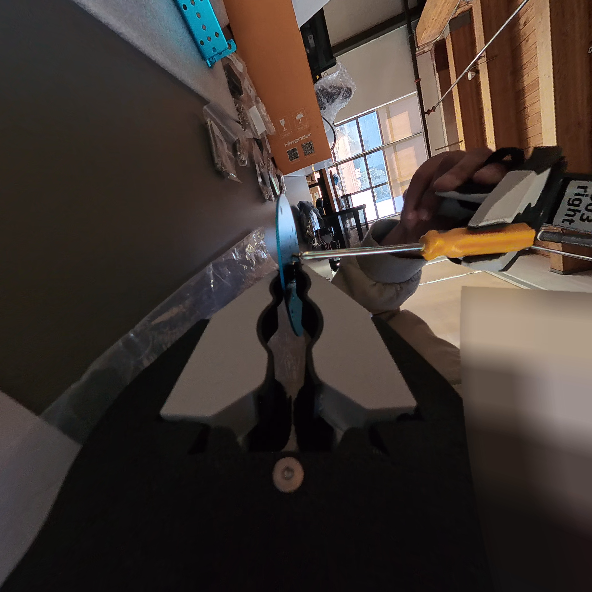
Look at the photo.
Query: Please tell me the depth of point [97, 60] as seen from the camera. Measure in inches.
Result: I'd estimate 4.6 in.
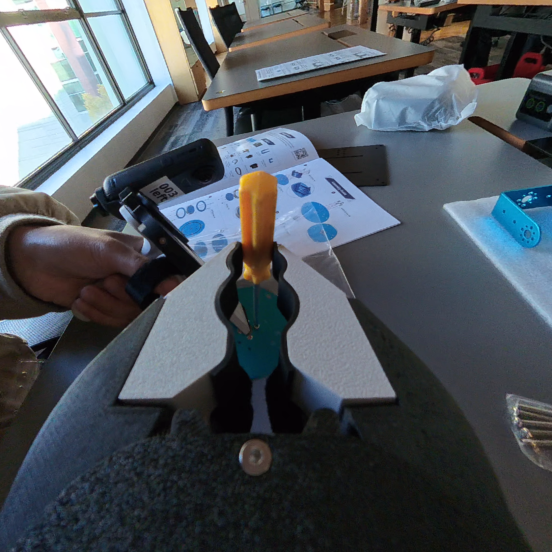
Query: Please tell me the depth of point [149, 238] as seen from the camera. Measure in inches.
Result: I'd estimate 8.3 in.
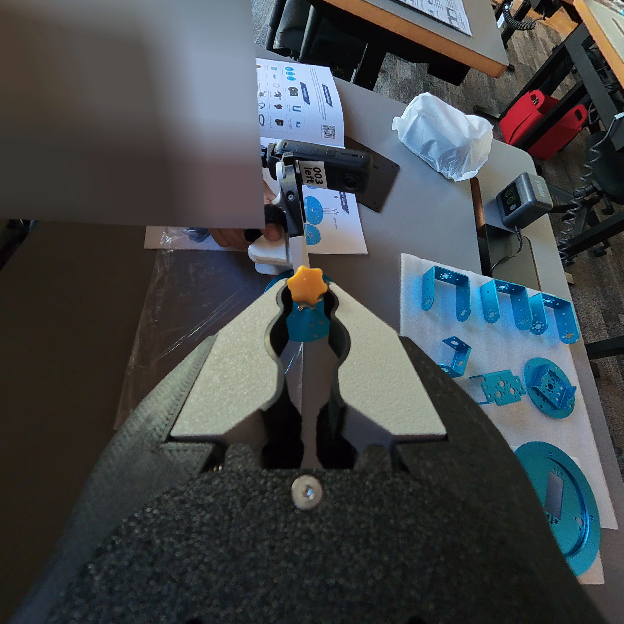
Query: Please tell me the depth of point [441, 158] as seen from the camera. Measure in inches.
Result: I'd estimate 18.4 in.
